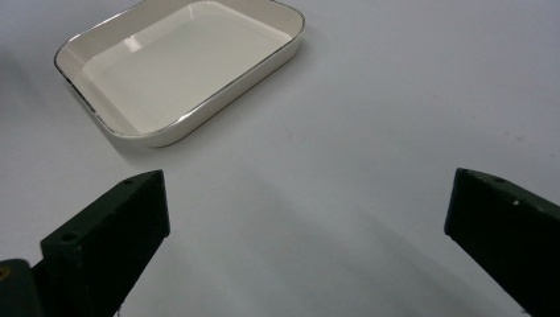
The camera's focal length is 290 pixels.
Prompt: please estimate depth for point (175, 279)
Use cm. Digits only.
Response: 12.5

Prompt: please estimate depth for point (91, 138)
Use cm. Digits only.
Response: 18.4

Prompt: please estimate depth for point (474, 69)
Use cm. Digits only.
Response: 17.7

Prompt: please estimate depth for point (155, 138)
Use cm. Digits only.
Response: 15.5

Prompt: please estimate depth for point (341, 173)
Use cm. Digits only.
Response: 14.6

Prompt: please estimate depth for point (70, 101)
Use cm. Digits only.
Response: 21.0

